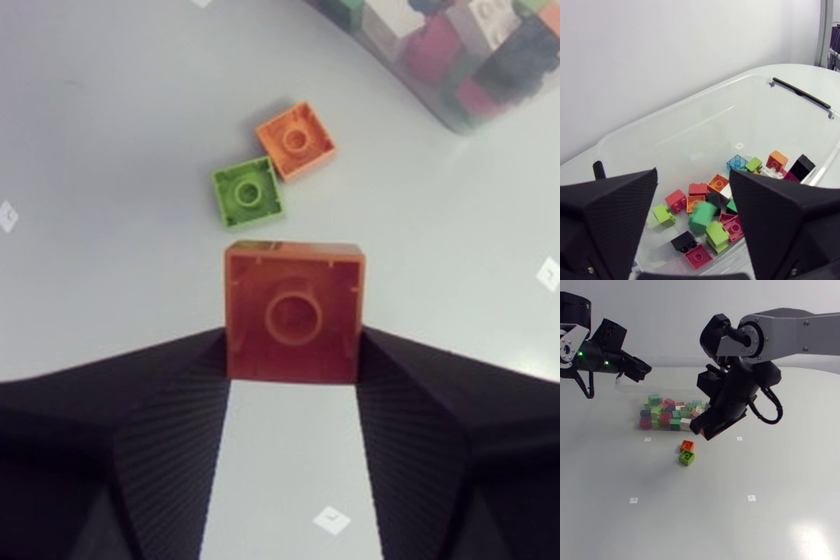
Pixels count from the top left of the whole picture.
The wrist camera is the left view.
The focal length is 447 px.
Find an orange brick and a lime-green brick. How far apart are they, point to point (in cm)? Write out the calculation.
Orange brick: pixel (298, 140), depth ≈ 23.6 cm
Lime-green brick: pixel (247, 190), depth ≈ 23.4 cm
Gap in the image plane ≈ 3.8 cm
Depth gap = 23.6 - 23.4 = 0.2 cm
Total distance = sqrt(gap in the image plane^2 + depth gap^2) = sqrt(3.8^2 + 0.2^2) = 3.8 cm
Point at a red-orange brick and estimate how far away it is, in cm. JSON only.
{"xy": [294, 306], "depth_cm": 10.2}
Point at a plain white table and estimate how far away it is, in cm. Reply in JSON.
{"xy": [42, 86], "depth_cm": 26.6}
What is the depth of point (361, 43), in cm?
25.2
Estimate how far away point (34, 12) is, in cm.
27.6
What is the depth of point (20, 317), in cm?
24.6
